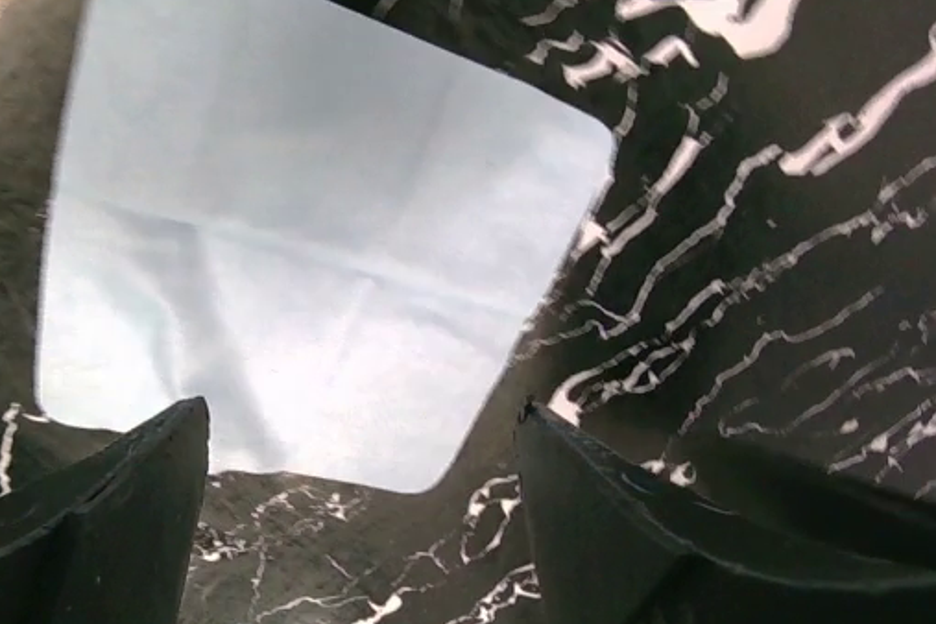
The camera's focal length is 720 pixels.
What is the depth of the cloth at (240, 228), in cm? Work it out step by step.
Actual size ≈ 13.9 cm
Edge pixels: (55, 155), (517, 338)
Size in the image = √((517 − 55)² + (338 − 155)²) = 497 px
Depth = focal length × actual size ÷ size in the image = 720 × 13.9 ÷ 497 = 20.1 cm
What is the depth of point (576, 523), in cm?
10.7
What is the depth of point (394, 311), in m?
0.211
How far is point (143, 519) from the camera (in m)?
0.105
